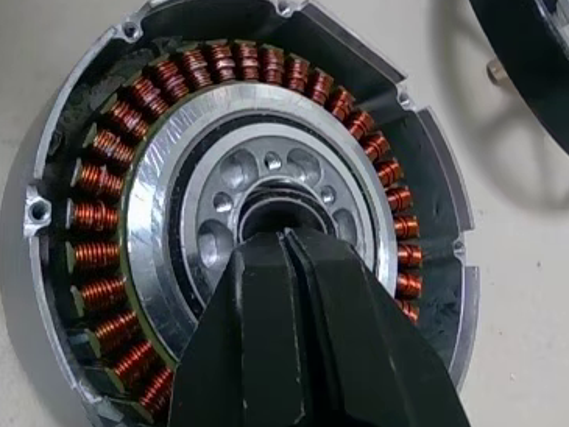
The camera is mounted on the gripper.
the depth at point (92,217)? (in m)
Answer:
Roughly 0.099 m from the viewpoint.
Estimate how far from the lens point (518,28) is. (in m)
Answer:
Roughly 0.163 m.
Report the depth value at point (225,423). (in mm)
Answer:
Somewhere near 61 mm.
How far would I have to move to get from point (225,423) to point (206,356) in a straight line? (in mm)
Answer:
Around 10 mm.
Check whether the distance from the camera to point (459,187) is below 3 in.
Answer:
No
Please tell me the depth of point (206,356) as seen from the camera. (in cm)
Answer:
I'd say 6.9 cm.
